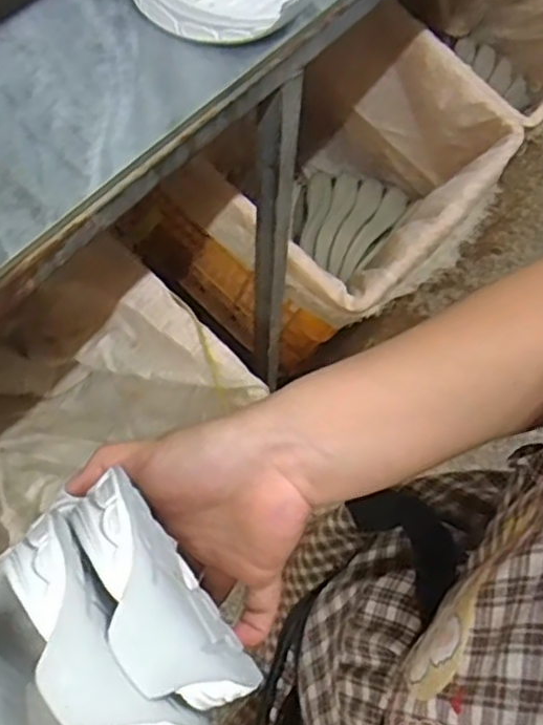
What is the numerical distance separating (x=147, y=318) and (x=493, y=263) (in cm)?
96.9

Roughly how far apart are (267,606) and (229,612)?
21mm

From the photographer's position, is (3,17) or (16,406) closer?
(3,17)

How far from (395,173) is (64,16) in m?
0.925

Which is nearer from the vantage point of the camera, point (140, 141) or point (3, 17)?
point (140, 141)

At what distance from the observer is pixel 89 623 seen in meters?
0.236

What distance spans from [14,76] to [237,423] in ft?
1.254

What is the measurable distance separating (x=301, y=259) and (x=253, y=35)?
461 mm

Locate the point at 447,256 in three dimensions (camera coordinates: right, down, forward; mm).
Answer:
(281, -170, 1141)

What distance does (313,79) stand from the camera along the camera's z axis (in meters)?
1.277

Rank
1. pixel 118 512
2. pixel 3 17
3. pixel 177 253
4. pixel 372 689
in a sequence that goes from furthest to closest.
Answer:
1. pixel 177 253
2. pixel 3 17
3. pixel 372 689
4. pixel 118 512

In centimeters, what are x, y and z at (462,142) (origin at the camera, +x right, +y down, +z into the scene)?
(33.7, -38.7, 124.4)

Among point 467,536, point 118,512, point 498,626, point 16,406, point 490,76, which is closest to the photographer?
point 498,626

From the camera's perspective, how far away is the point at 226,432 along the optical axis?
1.080 feet

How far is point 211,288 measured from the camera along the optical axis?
4.289 feet

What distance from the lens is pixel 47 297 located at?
3.429 ft

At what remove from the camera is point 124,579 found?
247mm

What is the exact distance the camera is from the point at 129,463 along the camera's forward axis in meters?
0.339

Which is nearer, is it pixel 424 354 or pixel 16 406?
pixel 424 354

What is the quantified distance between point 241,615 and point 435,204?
2.858 ft

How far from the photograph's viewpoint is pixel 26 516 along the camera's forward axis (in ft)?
3.470

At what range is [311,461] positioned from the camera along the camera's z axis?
1.075 feet

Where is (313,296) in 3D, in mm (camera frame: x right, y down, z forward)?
(60, -93, 1010)
